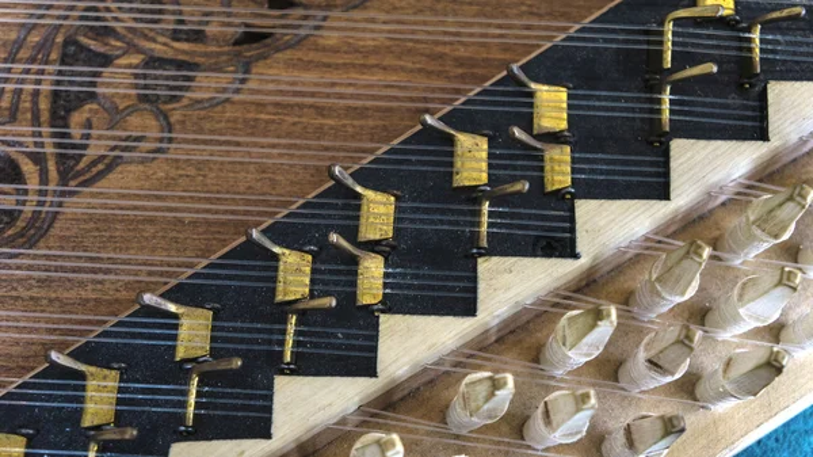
<question>How far is the brass tuning lever at (370, 208) from me, looking through this camera, in centimeters? Digits only.</question>
<answer>30.1</answer>
<question>Estimate how far from the lens the point at (564, 243) is. (in centimeters) Digits only.</question>
<answer>29.9</answer>
<question>how far apart the brass hardware at (667, 94) and the point at (442, 67)
(in centimeters) Digits only.</question>
<answer>5.5</answer>
<question>What's the distance from my viewpoint to the brass hardware at (667, 94), in centimeters? Digits only.</question>
<answer>30.8</answer>
<question>What's the as-the-crow-flies distance from the brass tuning lever at (370, 208) to the point at (302, 223), in centimeters? Digits only.</question>
<answer>1.6</answer>
